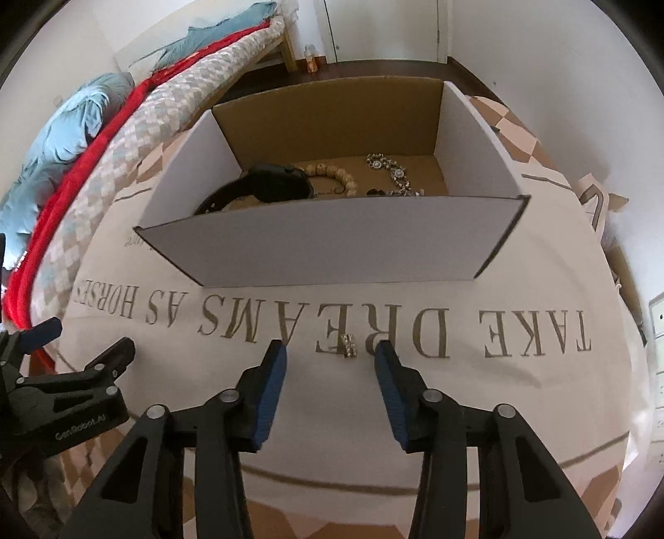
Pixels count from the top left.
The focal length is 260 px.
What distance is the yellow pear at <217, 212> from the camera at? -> I can't spot any yellow pear.
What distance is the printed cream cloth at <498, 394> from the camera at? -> 105mm or so.
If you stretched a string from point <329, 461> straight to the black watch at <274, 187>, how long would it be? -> I get 164mm.
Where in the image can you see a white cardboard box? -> <332, 241>
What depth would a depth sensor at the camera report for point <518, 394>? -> I'd estimate 102mm.
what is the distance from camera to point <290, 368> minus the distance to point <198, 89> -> Close to -357mm.
